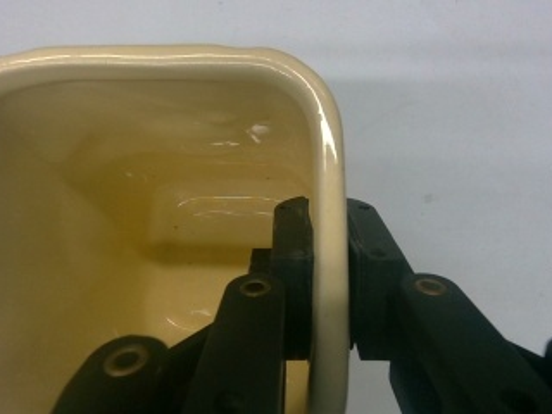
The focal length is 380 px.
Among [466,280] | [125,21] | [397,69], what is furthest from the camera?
[125,21]

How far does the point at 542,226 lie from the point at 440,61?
0.092m

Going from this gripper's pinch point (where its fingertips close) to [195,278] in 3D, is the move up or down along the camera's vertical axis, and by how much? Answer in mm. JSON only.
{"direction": "down", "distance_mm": 26}

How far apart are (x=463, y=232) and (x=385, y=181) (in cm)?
4.2

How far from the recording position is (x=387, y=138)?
0.179 m

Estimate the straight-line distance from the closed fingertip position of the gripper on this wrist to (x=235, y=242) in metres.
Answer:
0.070

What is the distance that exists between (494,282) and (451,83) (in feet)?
0.316

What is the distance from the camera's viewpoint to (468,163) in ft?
0.567

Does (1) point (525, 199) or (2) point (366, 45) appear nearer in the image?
(1) point (525, 199)

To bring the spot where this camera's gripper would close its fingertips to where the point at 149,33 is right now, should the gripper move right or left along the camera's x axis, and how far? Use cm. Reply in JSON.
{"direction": "left", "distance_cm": 8.1}

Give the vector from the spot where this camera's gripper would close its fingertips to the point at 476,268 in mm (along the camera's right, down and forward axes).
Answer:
(77, 21, 52)

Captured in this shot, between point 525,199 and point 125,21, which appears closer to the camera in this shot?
point 525,199

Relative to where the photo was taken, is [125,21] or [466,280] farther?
[125,21]

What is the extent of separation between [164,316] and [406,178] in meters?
0.127

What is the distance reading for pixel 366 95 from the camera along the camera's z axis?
0.604ft

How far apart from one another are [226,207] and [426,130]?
0.335 feet

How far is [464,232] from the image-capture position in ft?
0.550

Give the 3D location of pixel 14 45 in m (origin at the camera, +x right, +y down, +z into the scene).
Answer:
(-0.144, -0.089, 0.211)

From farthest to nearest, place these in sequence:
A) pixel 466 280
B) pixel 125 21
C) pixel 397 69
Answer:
pixel 125 21
pixel 397 69
pixel 466 280

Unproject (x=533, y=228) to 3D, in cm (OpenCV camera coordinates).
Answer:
(11.7, 1.0, 16.5)

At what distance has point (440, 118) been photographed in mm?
178

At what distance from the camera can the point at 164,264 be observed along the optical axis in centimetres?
17.3

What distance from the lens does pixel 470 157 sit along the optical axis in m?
0.173

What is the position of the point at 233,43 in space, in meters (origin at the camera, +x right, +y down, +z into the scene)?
(-0.022, -0.086, 0.197)

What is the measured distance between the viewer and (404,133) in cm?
17.9

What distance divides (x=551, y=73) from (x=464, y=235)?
0.302 ft

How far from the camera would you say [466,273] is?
0.539 feet
